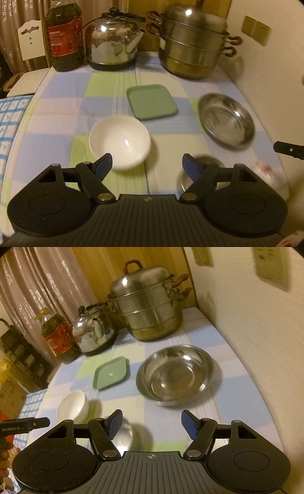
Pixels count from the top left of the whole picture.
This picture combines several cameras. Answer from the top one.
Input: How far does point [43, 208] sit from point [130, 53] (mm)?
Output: Estimated: 556 millimetres.
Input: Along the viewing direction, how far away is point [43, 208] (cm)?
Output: About 4.1 centimetres.
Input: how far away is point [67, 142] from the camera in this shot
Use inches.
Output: Looks like 12.5 inches.
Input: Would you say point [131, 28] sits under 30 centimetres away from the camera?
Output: no
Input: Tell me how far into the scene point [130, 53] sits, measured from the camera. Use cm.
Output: Depth: 50.4 centimetres.
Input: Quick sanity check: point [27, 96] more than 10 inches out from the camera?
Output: yes
